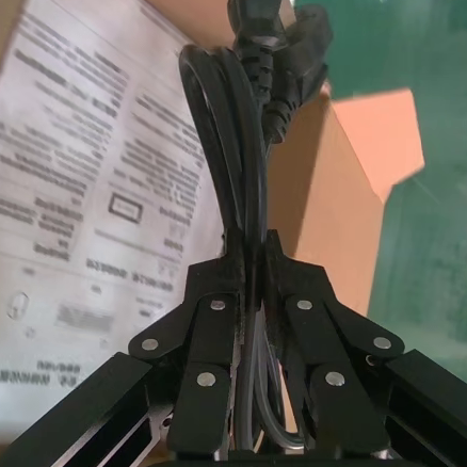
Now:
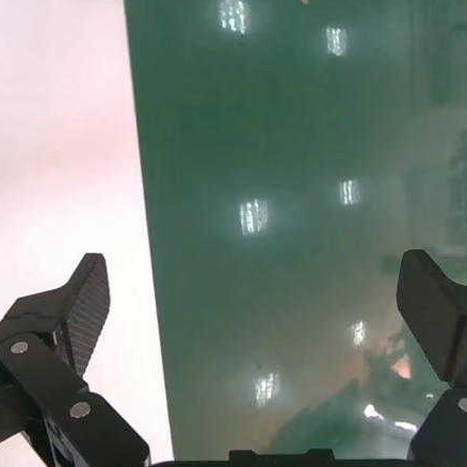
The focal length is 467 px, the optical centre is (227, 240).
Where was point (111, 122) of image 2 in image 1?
out of view
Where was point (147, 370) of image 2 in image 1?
out of view
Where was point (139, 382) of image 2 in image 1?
out of view
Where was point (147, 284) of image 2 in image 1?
out of view
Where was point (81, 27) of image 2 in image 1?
out of view
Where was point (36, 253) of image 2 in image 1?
out of view
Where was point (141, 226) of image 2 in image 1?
out of view
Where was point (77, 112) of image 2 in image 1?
out of view
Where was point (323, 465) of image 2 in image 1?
on the gripper
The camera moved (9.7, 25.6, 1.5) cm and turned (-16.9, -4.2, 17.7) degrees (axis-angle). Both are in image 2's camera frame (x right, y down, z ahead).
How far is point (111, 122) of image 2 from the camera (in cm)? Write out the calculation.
In image 1: out of view, so can't triangulate
Depth by eye ≈ 31.8 cm
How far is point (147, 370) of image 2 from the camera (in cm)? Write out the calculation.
In image 1: out of view, so can't triangulate
Depth by eye ≈ 36.1 cm
